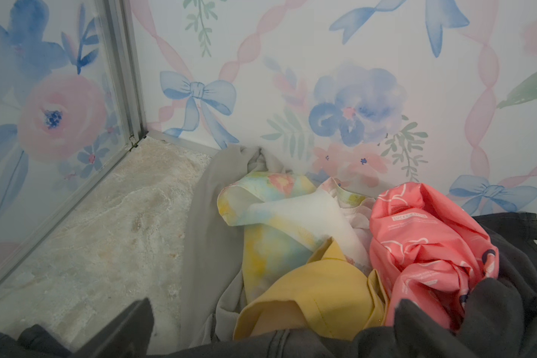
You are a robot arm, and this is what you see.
The horizontal offset in the image from the tool tip to the pale pastel cloth at (291, 215) is 1 inch right.
The depth of the pale pastel cloth at (291, 215) is 11 inches.
